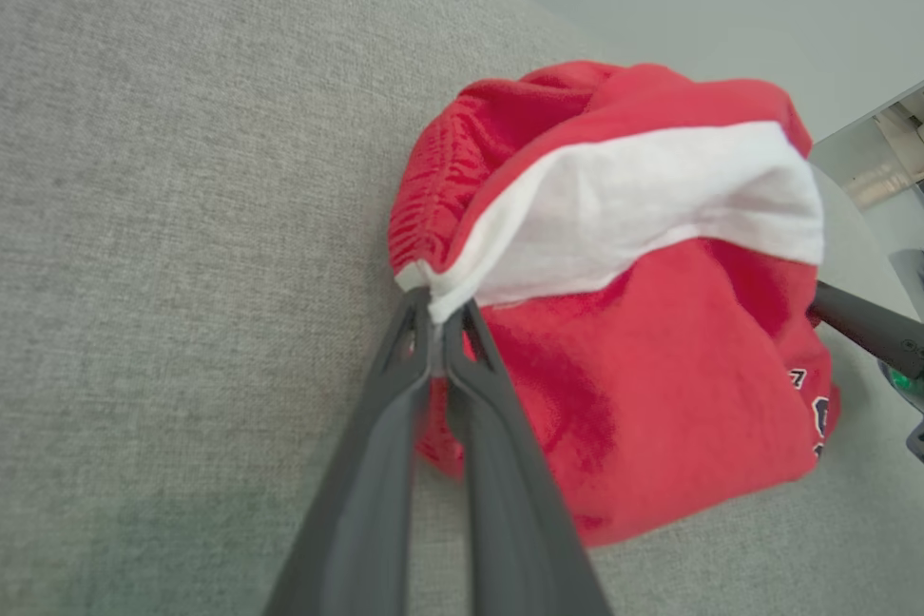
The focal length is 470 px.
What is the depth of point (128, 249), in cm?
10.8
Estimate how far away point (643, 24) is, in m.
0.641
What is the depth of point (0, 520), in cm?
8.0
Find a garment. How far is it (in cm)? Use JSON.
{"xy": [607, 205], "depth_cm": 10.1}
